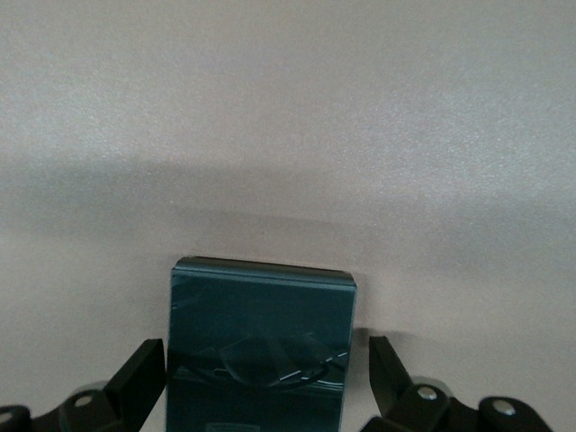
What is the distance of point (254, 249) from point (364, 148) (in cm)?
6.1

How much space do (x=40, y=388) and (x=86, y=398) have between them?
0.08 m

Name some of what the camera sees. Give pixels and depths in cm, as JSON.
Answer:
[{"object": "black phone", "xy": [259, 352], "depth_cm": 13.3}]

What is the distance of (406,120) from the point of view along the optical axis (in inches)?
5.38

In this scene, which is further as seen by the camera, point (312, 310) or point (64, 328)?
point (64, 328)

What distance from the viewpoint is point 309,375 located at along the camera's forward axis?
133 millimetres

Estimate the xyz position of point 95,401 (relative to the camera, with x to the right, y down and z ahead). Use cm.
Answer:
(-5.8, 5.5, 10.3)

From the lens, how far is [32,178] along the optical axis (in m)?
0.14

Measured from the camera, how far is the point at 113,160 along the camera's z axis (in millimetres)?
143

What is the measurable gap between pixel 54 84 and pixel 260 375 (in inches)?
5.63

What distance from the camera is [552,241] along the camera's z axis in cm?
14.0

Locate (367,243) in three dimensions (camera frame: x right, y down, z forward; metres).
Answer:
(0.032, 0.011, 0.143)

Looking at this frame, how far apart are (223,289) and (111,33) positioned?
0.11m

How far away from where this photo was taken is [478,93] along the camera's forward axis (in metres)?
0.13

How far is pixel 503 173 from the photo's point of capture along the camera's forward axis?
0.14 m

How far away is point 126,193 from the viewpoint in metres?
0.14
